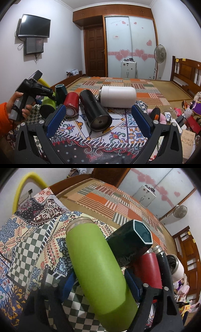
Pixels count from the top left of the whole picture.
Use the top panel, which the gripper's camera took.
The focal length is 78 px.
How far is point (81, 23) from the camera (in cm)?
211.0
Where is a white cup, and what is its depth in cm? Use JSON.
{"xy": [118, 96], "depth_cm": 25.7}
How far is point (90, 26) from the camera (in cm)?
235.2
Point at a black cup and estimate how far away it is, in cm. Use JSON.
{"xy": [95, 111], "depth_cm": 19.1}
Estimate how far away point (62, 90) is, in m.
0.317
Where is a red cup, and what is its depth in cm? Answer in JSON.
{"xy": [71, 104], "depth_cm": 23.4}
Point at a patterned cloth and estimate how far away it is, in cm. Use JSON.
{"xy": [113, 136], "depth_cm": 17.1}
